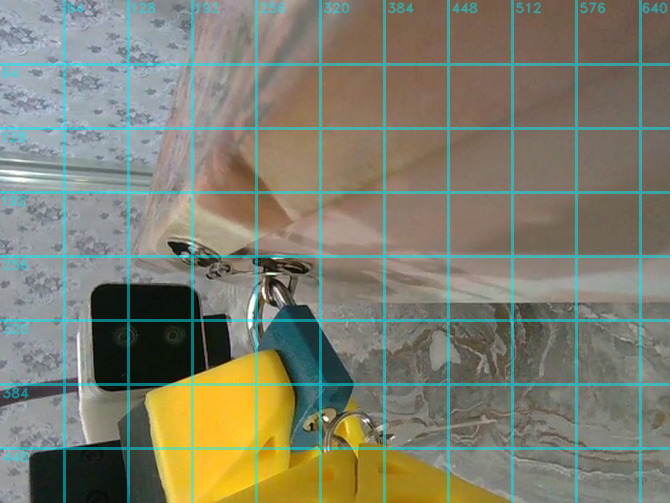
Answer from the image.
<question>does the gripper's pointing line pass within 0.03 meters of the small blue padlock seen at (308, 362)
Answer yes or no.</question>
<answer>Yes</answer>
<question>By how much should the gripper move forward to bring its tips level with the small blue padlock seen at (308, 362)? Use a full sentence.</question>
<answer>The small blue padlock seen at (308, 362) lies ahead of the gripper tips, along the gripper axis, by 0.017 meters.</answer>
